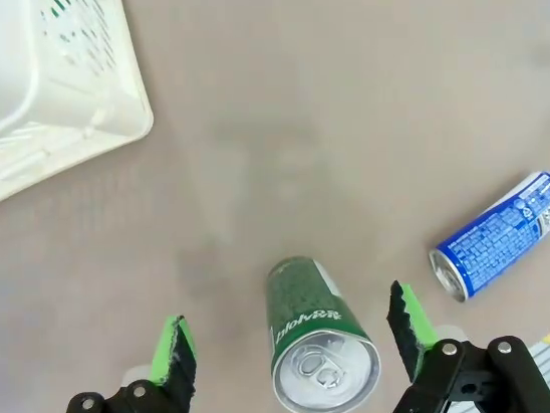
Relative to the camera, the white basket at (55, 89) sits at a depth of 12 cm.
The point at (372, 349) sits 16 cm from the camera.
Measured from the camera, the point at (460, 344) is 9 cm away.
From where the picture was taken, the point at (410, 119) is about 28 cm away.
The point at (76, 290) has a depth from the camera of 28 cm.
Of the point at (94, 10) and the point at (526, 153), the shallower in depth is the point at (94, 10).
